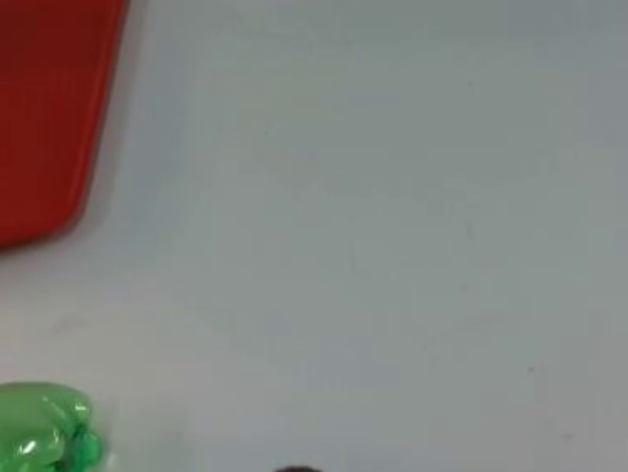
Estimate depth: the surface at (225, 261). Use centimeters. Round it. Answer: The camera is 51cm from the surface at (225, 261).
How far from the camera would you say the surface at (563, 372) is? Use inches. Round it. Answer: Estimated at 18in.
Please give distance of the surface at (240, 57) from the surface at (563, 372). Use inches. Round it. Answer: Around 11in.
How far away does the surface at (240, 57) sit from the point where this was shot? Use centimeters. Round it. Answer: I'd say 62cm.
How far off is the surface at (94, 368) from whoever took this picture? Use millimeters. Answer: Roughly 477mm.
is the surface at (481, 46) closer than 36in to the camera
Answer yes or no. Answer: yes
